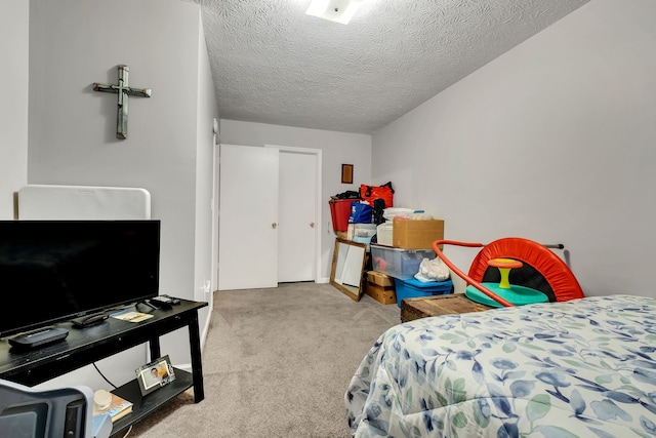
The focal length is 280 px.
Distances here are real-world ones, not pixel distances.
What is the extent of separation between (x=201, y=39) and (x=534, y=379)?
2395 mm

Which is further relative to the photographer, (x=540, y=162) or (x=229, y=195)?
(x=229, y=195)

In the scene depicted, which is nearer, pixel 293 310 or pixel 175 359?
pixel 175 359

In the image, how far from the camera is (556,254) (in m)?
1.80

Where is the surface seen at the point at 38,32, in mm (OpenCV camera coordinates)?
(-1576, -1015, 1515)

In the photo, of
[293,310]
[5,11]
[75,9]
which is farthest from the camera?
[293,310]

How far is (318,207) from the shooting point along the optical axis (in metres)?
4.21

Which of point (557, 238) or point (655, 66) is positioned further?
point (557, 238)

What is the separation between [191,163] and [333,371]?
1.61 meters

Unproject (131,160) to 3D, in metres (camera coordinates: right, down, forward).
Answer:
(-1.15, -0.34, 1.64)

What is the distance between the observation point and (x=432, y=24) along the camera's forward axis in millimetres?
1903

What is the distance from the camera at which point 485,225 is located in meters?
2.45

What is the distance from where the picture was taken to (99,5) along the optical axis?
62.5 inches

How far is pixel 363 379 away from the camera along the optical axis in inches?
41.3

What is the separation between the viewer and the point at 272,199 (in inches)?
152

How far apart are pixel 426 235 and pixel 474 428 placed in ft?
8.09

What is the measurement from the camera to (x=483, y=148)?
2459 millimetres

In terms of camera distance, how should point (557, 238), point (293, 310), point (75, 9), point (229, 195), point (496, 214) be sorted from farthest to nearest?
1. point (229, 195)
2. point (293, 310)
3. point (496, 214)
4. point (557, 238)
5. point (75, 9)

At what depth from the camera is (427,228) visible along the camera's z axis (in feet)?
9.62

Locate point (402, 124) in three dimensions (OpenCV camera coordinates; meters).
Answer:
(0.98, -1.24, 3.66)

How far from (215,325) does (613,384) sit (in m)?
2.63

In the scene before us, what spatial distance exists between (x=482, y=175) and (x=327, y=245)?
94.0 inches

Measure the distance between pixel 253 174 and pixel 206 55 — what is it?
1.72 m
